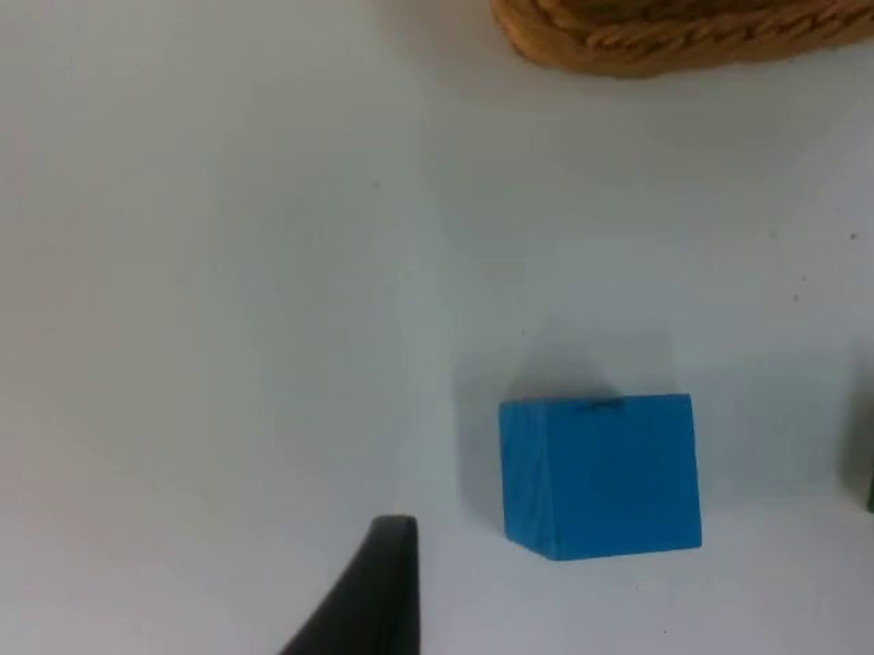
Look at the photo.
<question>Width across the blue cube, please. (in centimeters)</question>
<answer>approx. 4.7 cm</answer>
<question>how long is the thing, the blue cube
(in centimeters)</question>
<answer>approx. 6.6 cm</answer>
<question>How far is the woven basket at <602, 37> to the blue cube at <598, 474>, in centimeters?</question>
<answer>approx. 13.2 cm</answer>
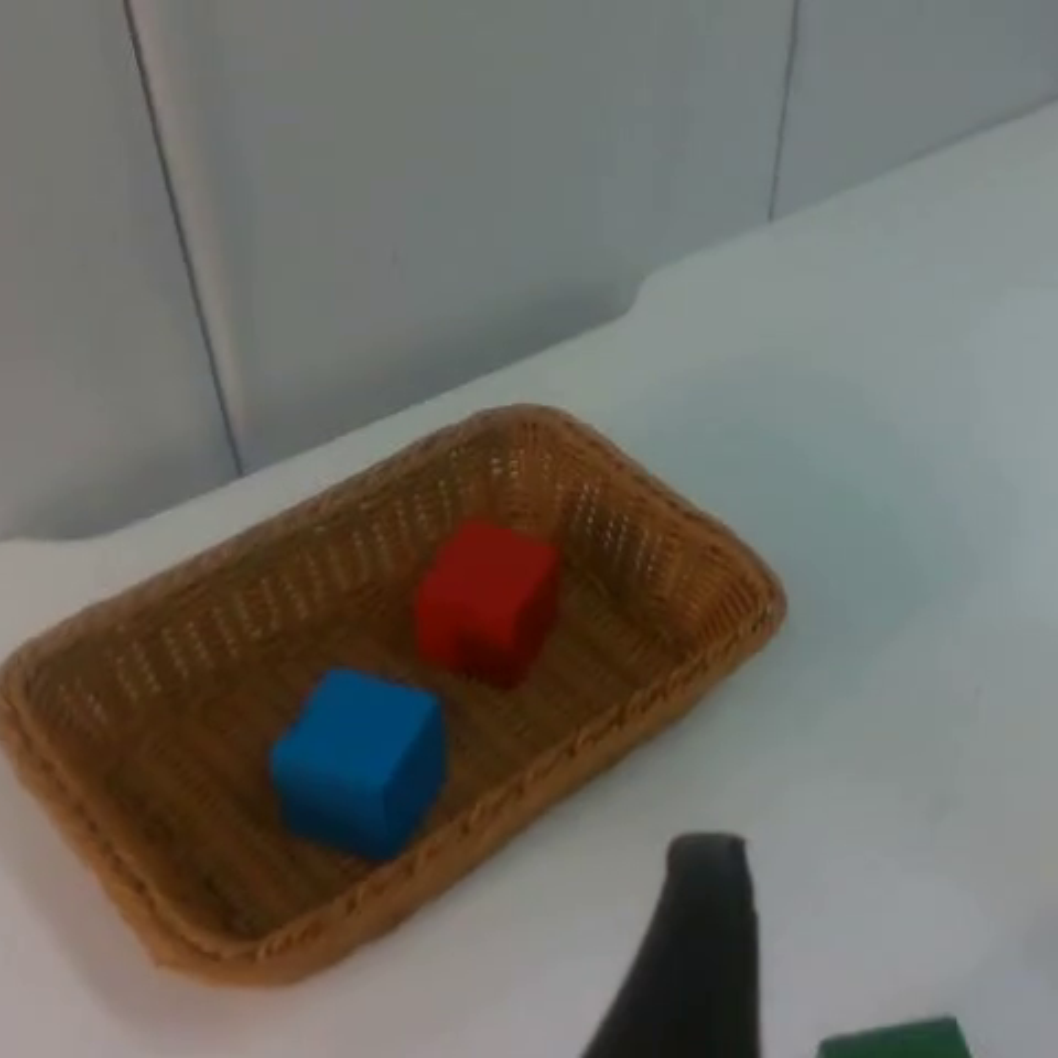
<question>how long is the thing, the woven basket
(in centimeters)</question>
<answer>approx. 28.8 cm</answer>
<question>How far is the blue cube at <360, 761> to the woven basket at <139, 715>, in centimeters?</question>
<answer>approx. 12.6 cm</answer>
